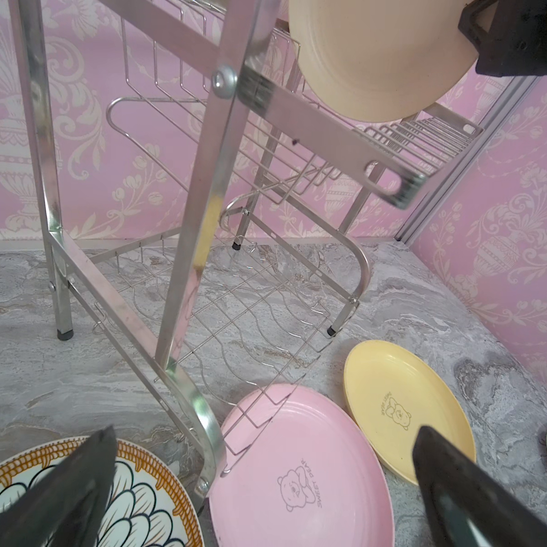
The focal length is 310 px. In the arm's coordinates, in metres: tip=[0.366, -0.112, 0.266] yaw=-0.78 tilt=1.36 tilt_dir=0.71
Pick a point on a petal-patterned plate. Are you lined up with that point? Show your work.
Petal-patterned plate: pixel (151, 511)
Where the gripper would land, going straight down: below the picture
Offset right in the picture ≈ -0.015 m
Offset up in the picture ≈ 0.042 m
Picture right, in the arm's axes = (cos(yaw), sin(yaw)) = (cos(-0.78), sin(-0.78)) = (0.711, -0.703)
Picture up, in the arm's axes = (-sin(yaw), cos(yaw)) = (0.703, 0.711)
Move = offset right * picture right + offset up * picture up = -0.015 * (0.711, -0.703) + 0.042 * (0.703, 0.711) = (0.019, 0.040) m
New position = tip + move = (0.366, -0.112) + (0.019, 0.040) = (0.385, -0.072) m
Distance to move = sqrt(0.019^2 + 0.040^2) = 0.044 m
Lined up (within 0.02 m)? 0.044 >= 0.02, so no
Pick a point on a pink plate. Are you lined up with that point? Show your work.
Pink plate: pixel (302, 492)
Where the gripper would land, going straight down: below the picture
Offset right in the picture ≈ 0.139 m
Offset up in the picture ≈ 0.071 m
Picture right, in the arm's axes = (cos(yaw), sin(yaw)) = (cos(-0.78), sin(-0.78)) = (0.711, -0.703)
Picture up, in the arm's axes = (-sin(yaw), cos(yaw)) = (0.703, 0.711)
Move = offset right * picture right + offset up * picture up = 0.139 * (0.711, -0.703) + 0.071 * (0.703, 0.711) = (0.149, -0.047) m
New position = tip + move = (0.366, -0.112) + (0.149, -0.047) = (0.515, -0.159) m
Distance to move = sqrt(0.149^2 + (-0.047)^2) = 0.156 m
Lined up (within 0.02 m)? 0.156 >= 0.02, so no
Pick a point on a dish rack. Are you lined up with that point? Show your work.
Dish rack: pixel (248, 316)
Where the gripper would land, going straight down: below the picture
Offset right in the picture ≈ 0.070 m
Offset up in the picture ≈ 0.287 m
Picture right, in the arm's axes = (cos(yaw), sin(yaw)) = (cos(-0.78), sin(-0.78)) = (0.711, -0.703)
Picture up, in the arm's axes = (-sin(yaw), cos(yaw)) = (0.703, 0.711)
Move = offset right * picture right + offset up * picture up = 0.070 * (0.711, -0.703) + 0.287 * (0.703, 0.711) = (0.252, 0.155) m
New position = tip + move = (0.366, -0.112) + (0.252, 0.155) = (0.618, 0.043) m
Distance to move = sqrt(0.252^2 + 0.155^2) = 0.296 m
Lined up (within 0.02 m)? 0.296 >= 0.02, so no
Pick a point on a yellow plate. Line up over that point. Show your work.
Yellow plate: pixel (400, 397)
Where the gripper would land, going straight down: below the picture
Offset right in the picture ≈ 0.316 m
Offset up in the picture ≈ 0.202 m
Picture right, in the arm's axes = (cos(yaw), sin(yaw)) = (cos(-0.78), sin(-0.78)) = (0.711, -0.703)
Picture up, in the arm's axes = (-sin(yaw), cos(yaw)) = (0.703, 0.711)
Move = offset right * picture right + offset up * picture up = 0.316 * (0.711, -0.703) + 0.202 * (0.703, 0.711) = (0.367, -0.079) m
New position = tip + move = (0.366, -0.112) + (0.367, -0.079) = (0.733, -0.191) m
Distance to move = sqrt(0.367^2 + (-0.079)^2) = 0.375 m
Lined up before moving (within 0.02 m)? 0.375 >= 0.02, so no
